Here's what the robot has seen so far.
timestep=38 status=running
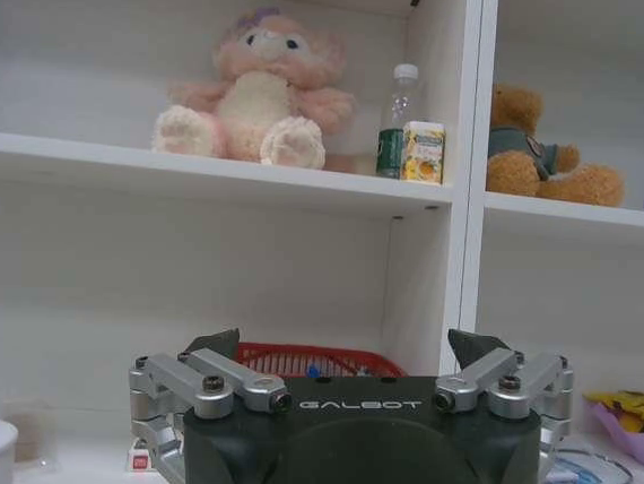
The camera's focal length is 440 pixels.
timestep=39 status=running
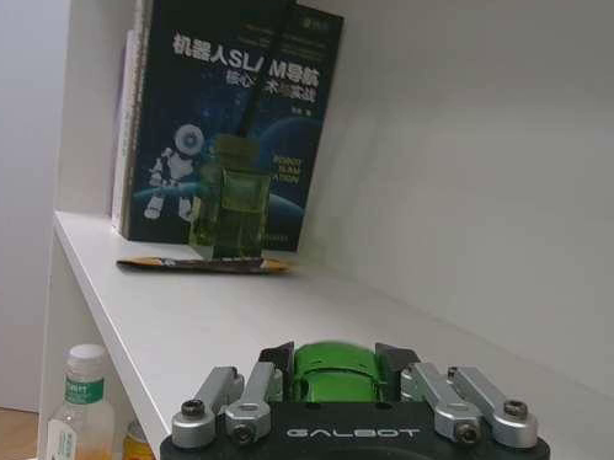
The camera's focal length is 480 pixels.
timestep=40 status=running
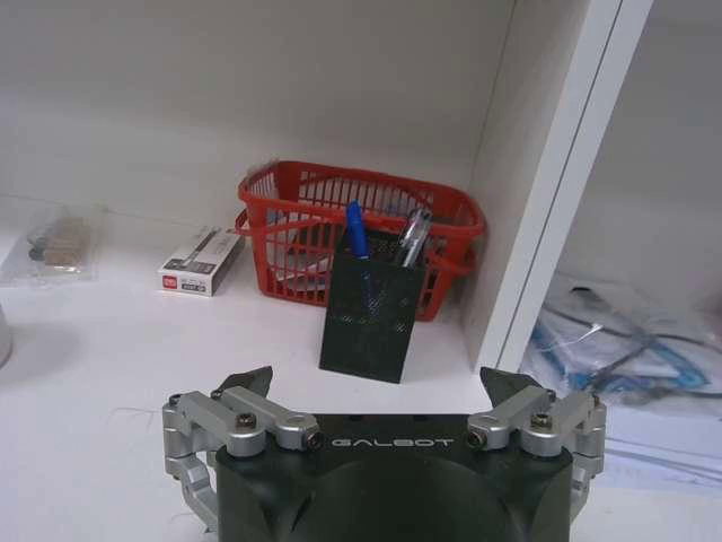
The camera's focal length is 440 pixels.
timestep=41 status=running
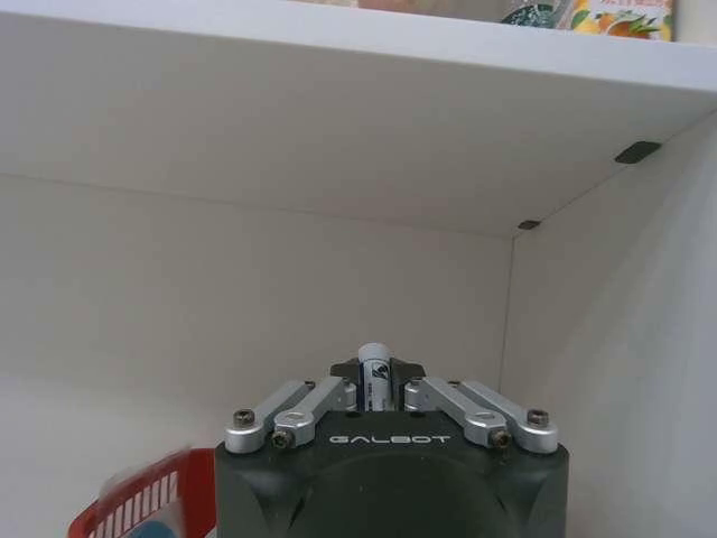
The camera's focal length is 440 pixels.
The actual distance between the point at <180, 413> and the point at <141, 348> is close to 67 mm.
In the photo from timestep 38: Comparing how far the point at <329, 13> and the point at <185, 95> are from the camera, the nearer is the point at <185, 95>.
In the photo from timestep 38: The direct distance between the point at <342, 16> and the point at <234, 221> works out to 380 mm.
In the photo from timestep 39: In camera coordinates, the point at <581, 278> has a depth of 285 mm.
